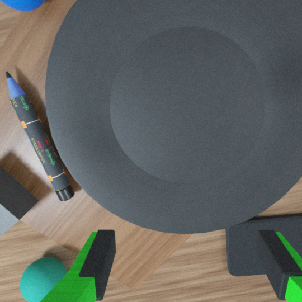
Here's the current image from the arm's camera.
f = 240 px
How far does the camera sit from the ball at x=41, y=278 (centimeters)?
24.1 cm.
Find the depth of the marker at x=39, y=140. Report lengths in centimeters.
21.8 cm.
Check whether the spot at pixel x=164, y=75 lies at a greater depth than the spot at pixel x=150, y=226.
No.
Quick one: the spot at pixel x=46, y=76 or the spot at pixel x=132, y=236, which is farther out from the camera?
The spot at pixel x=132, y=236.
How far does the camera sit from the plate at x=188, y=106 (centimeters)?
20.8 cm.
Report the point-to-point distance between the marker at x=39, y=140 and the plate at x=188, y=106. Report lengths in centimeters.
13.2 cm.
